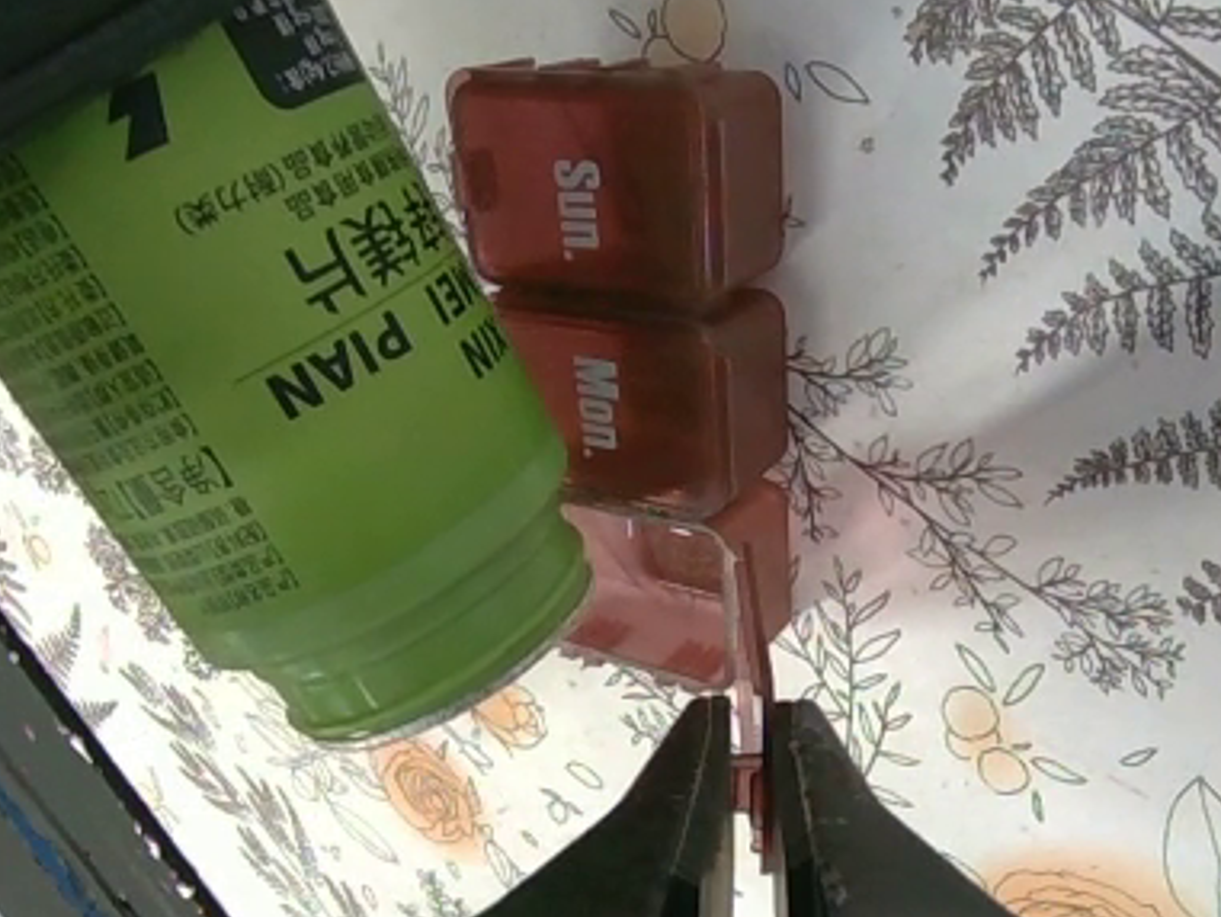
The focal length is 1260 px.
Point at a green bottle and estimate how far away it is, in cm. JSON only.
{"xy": [213, 277], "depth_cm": 11.8}
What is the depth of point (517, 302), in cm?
17.1
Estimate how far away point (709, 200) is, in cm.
15.0
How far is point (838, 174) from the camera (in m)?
0.16
